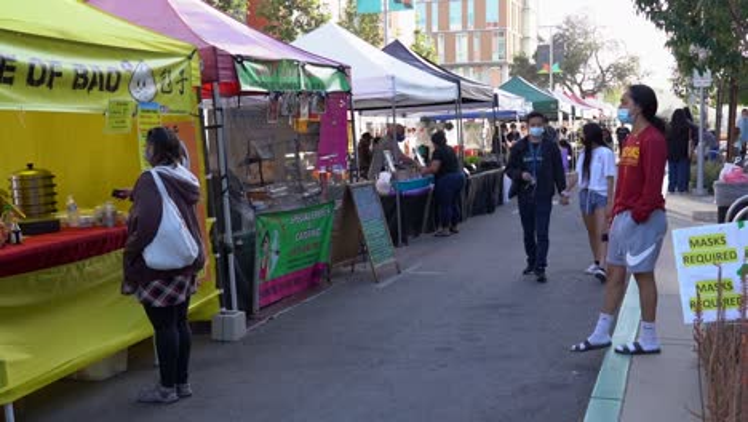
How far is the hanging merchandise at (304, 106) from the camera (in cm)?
902.3
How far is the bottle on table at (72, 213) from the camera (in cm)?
584.6
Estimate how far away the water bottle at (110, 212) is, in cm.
589.6
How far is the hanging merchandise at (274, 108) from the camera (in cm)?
859.8
